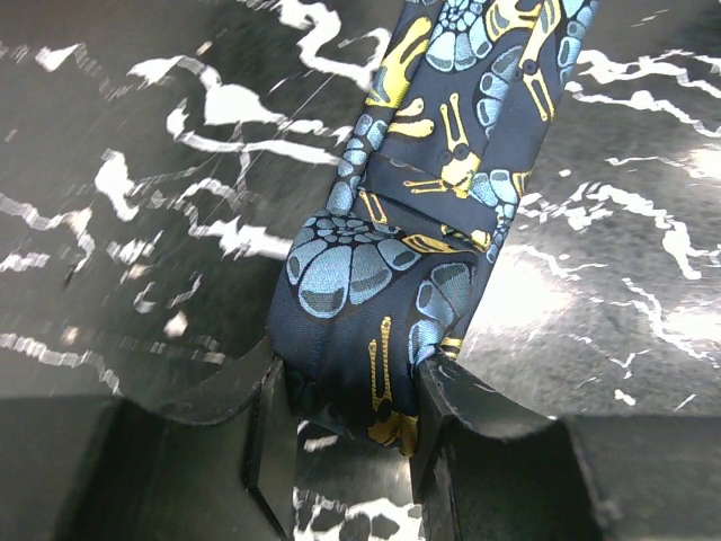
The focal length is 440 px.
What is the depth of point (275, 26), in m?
0.158
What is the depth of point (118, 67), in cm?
15.3
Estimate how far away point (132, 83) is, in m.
0.154
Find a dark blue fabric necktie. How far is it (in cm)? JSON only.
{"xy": [384, 278], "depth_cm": 10.5}
